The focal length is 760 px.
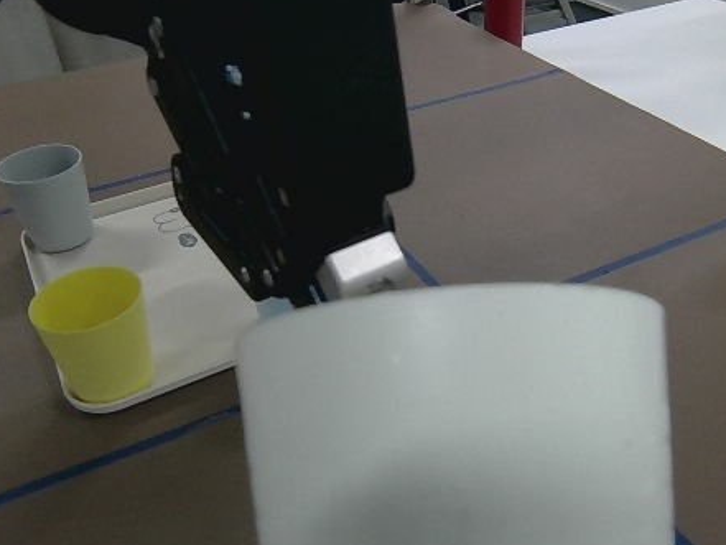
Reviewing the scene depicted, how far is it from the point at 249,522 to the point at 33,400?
0.699 feet

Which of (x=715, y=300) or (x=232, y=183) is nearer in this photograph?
(x=232, y=183)

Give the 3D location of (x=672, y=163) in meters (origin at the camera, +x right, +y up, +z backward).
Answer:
(0.338, 0.119, -0.815)

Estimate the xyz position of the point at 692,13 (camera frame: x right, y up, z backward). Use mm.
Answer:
(671, 528, -1513)

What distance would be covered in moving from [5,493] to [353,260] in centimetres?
43.0

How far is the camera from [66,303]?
0.57 metres

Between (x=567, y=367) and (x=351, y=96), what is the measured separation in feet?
0.25

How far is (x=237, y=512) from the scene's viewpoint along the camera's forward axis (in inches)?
19.26

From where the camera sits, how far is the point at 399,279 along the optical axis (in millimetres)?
189

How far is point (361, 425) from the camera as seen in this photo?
0.449ft

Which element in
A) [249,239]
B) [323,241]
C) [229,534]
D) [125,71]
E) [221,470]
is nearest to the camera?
[323,241]

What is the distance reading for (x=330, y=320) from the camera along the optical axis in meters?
0.14

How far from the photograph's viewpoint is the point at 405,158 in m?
0.18

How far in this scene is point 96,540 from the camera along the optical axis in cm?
48.1

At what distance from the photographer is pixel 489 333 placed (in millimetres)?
135

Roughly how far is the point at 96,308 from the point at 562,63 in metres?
1.02

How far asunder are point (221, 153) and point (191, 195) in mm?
43

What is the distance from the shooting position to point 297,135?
171 mm

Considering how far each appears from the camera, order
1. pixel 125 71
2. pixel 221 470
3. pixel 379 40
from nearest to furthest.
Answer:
pixel 379 40, pixel 221 470, pixel 125 71

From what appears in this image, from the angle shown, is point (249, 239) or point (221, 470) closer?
point (249, 239)

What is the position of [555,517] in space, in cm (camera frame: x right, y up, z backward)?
(3.4, -4.4, -13.4)

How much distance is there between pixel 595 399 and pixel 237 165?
0.11 meters

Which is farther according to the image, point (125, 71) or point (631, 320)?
point (125, 71)
